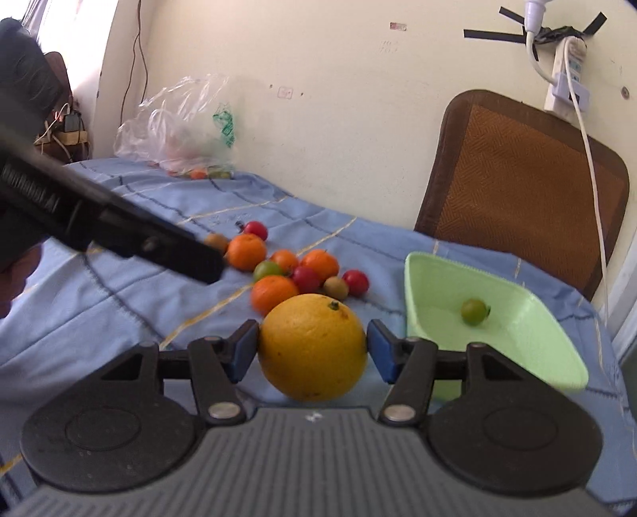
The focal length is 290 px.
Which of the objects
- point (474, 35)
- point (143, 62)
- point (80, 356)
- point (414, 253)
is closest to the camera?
point (80, 356)

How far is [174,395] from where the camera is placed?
137mm

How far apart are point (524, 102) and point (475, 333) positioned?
0.384 m

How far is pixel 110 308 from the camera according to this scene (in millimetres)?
200

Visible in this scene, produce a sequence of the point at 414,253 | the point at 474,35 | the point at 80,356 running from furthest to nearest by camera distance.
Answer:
the point at 474,35 > the point at 414,253 > the point at 80,356

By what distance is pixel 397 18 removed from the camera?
1.291 feet

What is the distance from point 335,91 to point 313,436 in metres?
0.563

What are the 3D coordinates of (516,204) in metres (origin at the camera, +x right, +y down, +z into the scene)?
(0.334, -0.083, 0.397)

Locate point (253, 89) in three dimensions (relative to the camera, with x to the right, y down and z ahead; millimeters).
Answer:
(-125, -361, 566)

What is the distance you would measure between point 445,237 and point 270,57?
19.74 inches

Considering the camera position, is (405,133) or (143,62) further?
(143,62)

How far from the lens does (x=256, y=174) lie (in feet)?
2.069

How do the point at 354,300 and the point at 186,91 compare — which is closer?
the point at 354,300

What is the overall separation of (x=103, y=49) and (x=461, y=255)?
1.059 meters

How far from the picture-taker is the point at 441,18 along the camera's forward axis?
359 millimetres

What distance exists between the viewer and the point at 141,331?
0.620 ft

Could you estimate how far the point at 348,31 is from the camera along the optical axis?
440mm

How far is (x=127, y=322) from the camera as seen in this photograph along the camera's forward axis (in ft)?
0.630

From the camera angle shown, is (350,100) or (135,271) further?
(350,100)

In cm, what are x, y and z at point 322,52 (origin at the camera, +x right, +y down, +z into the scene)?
(2.2, -39.2, 47.7)

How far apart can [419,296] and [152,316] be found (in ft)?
0.853

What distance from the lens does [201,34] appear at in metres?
0.573

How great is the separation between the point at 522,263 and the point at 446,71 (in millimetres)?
348
